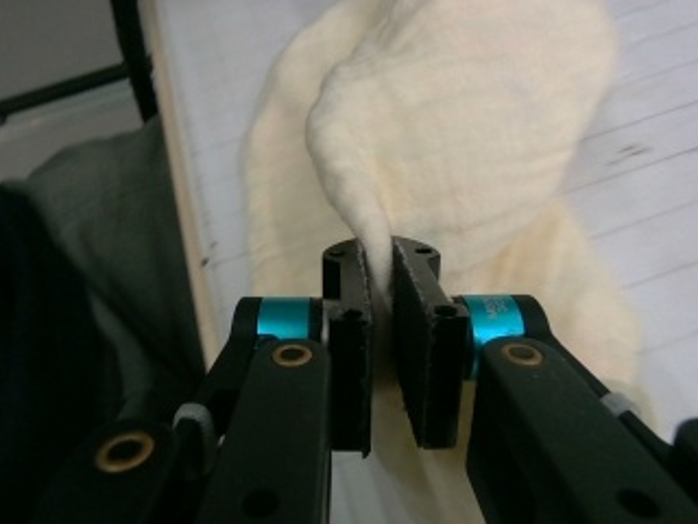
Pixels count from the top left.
### the depth at the surface at x=169, y=31?
approx. 25.1 centimeters

### How far does the surface at x=291, y=380 sit from the cloth near x=454, y=121?
approx. 12.6 centimeters

### From this vantage point, how far off is the surface at x=206, y=64?
approx. 23.2 centimeters

### What distance is the surface at x=291, y=380 from the camera at?
approx. 6.3 centimeters

### From this vantage point, how far off is the cloth near x=454, y=121?
approx. 16.3 centimeters

### Give me the range from the camera to the surface at x=330, y=81.
approx. 17.3 centimeters

